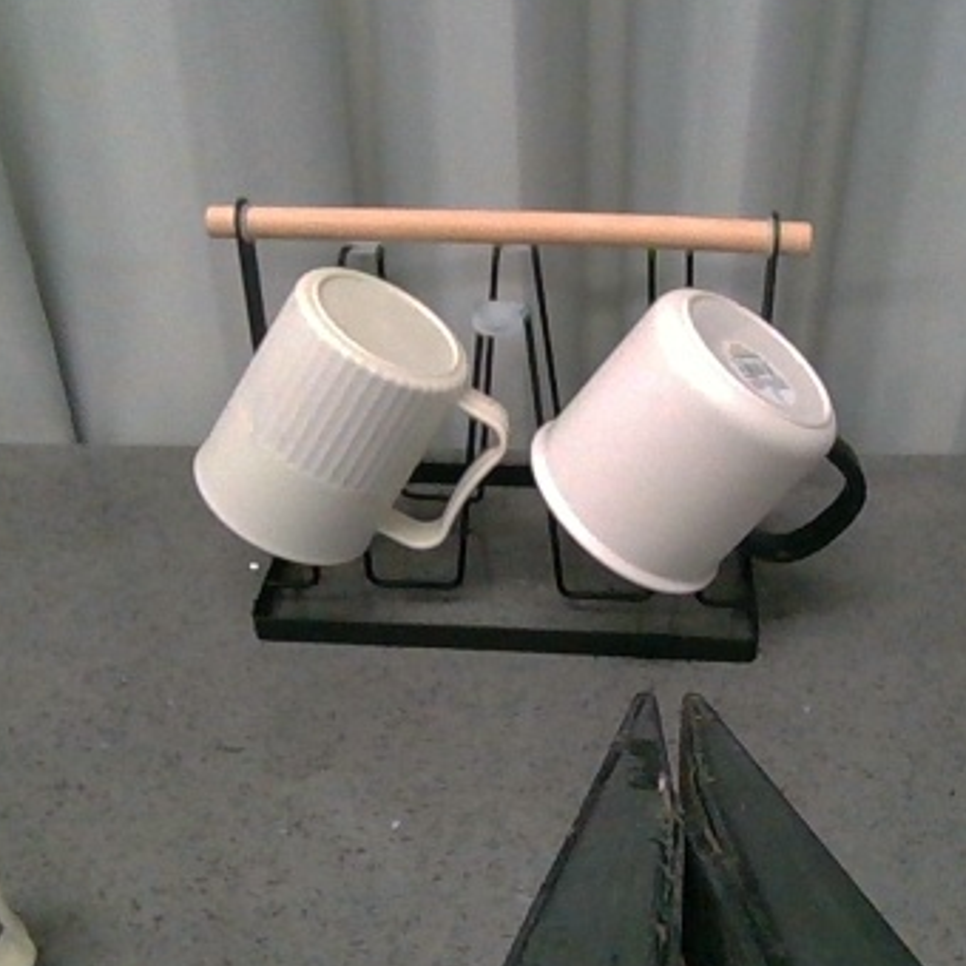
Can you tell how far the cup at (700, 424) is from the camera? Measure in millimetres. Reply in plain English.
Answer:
The camera is separated from the cup at (700, 424) by 402 mm.
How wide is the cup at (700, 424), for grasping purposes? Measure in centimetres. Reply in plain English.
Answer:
A gripper closing on the cup at (700, 424) needs an opening of about 11.3 cm.
